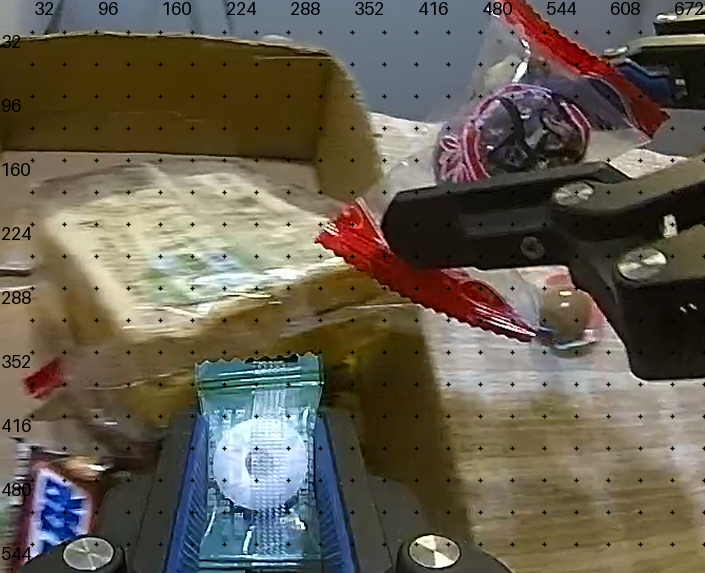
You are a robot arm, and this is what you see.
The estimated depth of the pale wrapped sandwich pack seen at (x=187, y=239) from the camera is 6.8 inches.
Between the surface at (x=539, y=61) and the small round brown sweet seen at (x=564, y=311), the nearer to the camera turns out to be the surface at (x=539, y=61).
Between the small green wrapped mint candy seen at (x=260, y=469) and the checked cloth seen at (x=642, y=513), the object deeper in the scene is the checked cloth.
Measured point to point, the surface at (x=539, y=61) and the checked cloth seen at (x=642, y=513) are 7.1 inches apart.
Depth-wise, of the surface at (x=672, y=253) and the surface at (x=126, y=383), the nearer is the surface at (x=672, y=253).
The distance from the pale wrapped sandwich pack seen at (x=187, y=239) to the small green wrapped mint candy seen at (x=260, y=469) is 3.1 inches.
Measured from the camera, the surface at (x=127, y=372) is 5.7 inches away.
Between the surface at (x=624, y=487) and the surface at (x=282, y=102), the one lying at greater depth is the surface at (x=282, y=102).
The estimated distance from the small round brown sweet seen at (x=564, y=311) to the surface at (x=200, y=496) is 8.1 inches.
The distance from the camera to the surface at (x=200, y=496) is 4.0 inches.
